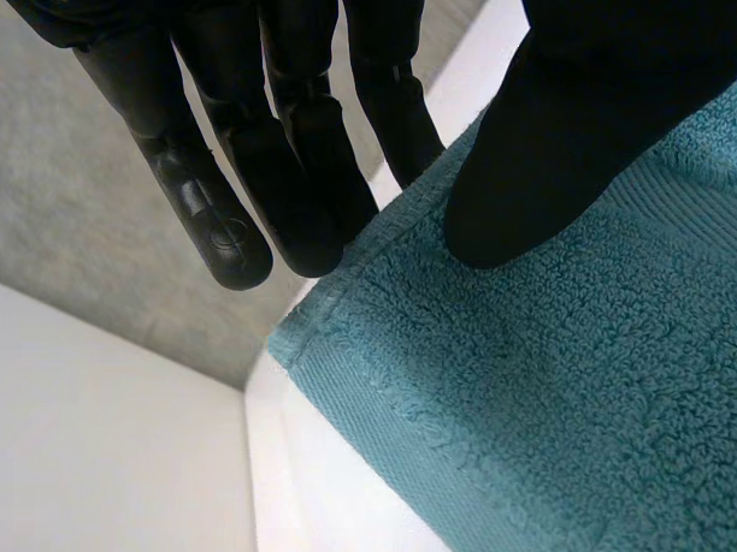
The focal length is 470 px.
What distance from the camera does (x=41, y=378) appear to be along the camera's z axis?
16.85 inches

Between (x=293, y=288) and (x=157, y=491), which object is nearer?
(x=157, y=491)

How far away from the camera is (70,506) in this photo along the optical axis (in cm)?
33.1

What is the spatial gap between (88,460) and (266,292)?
28.9 centimetres

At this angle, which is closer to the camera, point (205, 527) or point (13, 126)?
point (205, 527)

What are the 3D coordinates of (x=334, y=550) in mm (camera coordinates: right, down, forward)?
(-22, 176, 299)

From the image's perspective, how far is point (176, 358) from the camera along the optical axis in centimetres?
60.9

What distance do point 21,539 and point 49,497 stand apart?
0.038 meters

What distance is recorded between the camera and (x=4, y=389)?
0.391 m

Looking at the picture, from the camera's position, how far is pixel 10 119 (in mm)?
492

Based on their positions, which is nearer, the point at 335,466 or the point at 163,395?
the point at 335,466

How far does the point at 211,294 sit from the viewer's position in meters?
0.600

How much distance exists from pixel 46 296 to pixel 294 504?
1.309 ft

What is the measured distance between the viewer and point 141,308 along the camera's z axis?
0.581 m

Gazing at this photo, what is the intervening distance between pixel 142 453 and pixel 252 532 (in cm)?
12.0

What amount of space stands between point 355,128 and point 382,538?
0.469 metres

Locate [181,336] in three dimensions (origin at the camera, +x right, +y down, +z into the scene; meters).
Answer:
(-0.241, 0.077, 0.604)

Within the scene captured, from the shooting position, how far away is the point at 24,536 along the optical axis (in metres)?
0.295

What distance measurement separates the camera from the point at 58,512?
32.1 centimetres

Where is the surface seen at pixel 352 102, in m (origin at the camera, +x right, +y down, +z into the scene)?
(-0.020, -0.214, 0.585)

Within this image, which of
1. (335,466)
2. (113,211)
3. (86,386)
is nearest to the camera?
(335,466)

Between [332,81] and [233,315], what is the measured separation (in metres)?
0.320

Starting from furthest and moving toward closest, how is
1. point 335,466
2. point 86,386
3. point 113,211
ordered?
point 113,211
point 86,386
point 335,466
